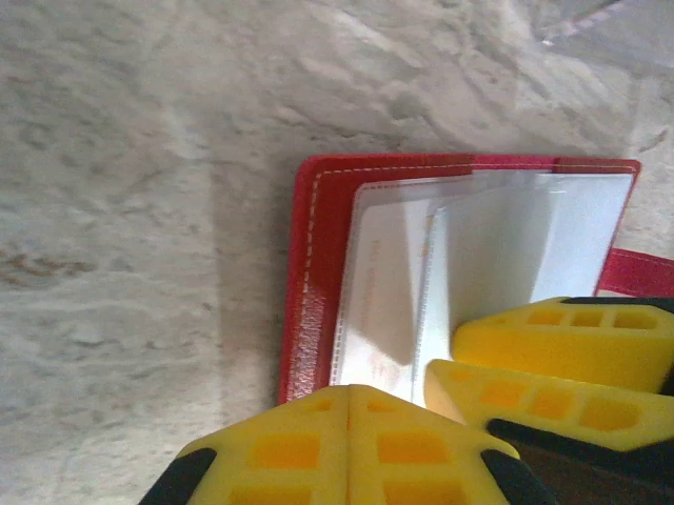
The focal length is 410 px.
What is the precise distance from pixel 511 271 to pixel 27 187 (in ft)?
0.474

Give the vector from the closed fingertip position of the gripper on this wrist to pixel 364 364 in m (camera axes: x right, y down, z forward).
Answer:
(0.005, -0.002, 0.029)

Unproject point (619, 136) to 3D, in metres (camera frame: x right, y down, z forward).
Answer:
(0.112, -0.047, 0.164)

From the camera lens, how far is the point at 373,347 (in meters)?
0.121

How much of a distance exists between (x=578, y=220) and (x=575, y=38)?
71 millimetres

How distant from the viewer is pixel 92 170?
0.231 feet

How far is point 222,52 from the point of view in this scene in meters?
0.075

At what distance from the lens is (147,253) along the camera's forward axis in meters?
0.080

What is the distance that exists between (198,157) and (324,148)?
2.8 cm

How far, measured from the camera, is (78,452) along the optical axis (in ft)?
0.284

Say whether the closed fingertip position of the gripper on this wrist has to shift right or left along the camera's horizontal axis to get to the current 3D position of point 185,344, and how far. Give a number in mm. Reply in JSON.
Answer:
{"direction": "left", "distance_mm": 36}

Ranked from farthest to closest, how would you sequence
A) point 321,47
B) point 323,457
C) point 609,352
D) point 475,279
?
1. point 475,279
2. point 609,352
3. point 321,47
4. point 323,457

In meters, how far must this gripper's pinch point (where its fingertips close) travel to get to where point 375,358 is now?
0.032

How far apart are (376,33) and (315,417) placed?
81 millimetres

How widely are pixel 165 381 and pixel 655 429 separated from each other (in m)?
0.101

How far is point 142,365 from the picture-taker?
8.8 cm

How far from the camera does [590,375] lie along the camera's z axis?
4.66 inches

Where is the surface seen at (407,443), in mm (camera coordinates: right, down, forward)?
(11, 32, 70)

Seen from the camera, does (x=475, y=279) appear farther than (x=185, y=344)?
Yes

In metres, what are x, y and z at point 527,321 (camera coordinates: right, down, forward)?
(0.060, 0.022, 0.134)

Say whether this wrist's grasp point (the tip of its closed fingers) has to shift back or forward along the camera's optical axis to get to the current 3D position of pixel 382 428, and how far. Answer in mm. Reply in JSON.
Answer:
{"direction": "back", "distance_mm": 23}

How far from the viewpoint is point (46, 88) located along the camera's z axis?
0.063 meters

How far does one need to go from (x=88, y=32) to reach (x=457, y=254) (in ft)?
0.351

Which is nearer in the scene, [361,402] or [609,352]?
[361,402]

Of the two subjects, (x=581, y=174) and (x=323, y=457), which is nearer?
(x=323, y=457)

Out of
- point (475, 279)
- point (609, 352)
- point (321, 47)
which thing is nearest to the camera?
point (321, 47)

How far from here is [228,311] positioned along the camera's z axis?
0.095 m
